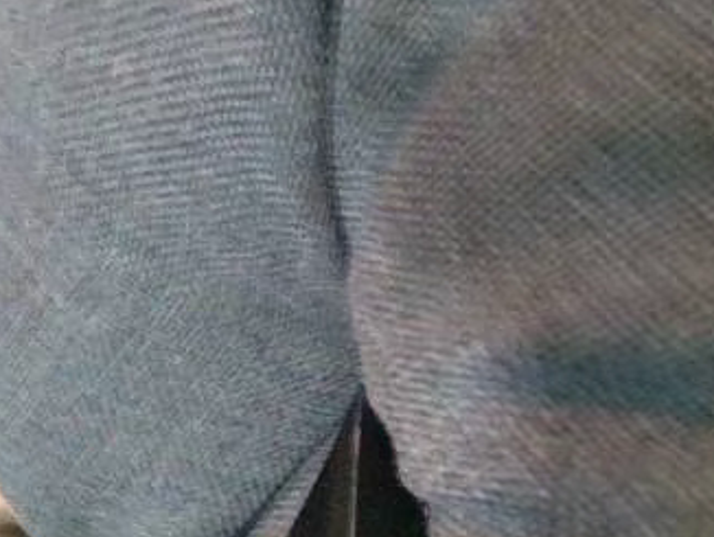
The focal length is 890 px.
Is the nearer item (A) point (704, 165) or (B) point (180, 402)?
(A) point (704, 165)

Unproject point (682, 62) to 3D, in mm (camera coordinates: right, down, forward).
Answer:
(22, -14, 59)

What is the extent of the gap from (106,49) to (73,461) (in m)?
0.06

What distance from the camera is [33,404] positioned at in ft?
0.39

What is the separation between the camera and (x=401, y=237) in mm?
75

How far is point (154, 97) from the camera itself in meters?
0.09

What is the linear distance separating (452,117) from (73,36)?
44 mm

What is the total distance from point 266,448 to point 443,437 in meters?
0.04

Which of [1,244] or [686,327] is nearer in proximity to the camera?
[686,327]

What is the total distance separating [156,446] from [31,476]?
0.03 m

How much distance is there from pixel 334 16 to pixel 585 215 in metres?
0.03

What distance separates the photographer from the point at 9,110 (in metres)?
0.10

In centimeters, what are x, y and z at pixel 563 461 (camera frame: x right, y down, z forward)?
(1.5, 1.4, 6.3)

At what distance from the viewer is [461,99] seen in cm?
7.0

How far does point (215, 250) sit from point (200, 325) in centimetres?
1.1

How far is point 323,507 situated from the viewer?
0.08m

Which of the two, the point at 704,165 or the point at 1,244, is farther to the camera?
the point at 1,244

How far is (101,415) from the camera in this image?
0.11 meters

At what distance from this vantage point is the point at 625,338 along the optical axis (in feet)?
0.20

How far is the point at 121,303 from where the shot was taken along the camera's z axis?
10.4 centimetres

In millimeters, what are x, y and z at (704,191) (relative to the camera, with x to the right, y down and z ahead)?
(24, -5, 59)
